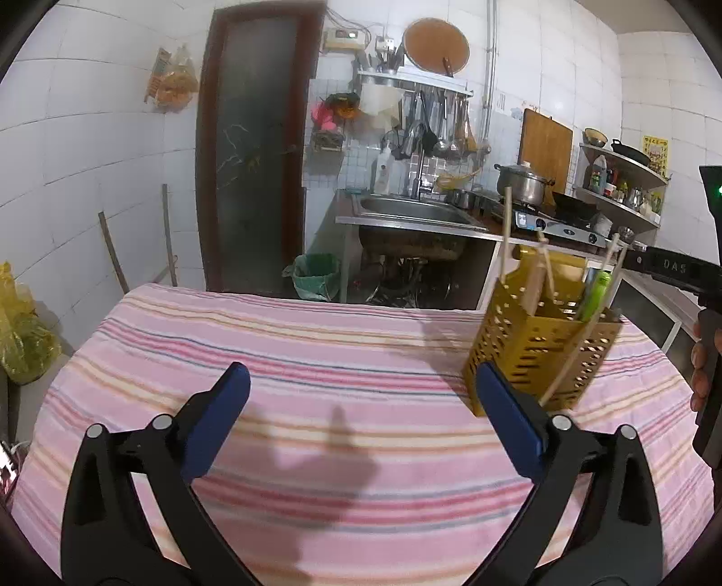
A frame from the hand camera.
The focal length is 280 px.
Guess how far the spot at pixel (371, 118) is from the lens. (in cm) Roughly 110.5 cm.
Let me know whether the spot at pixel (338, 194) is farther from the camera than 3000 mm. Nope.
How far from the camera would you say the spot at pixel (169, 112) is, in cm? Roughly 107.2 cm.
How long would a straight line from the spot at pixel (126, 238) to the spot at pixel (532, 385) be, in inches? Roughly 62.2 in.
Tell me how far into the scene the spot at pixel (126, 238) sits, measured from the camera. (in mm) Roughly 1003 mm.
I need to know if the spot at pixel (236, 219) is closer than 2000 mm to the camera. Yep.
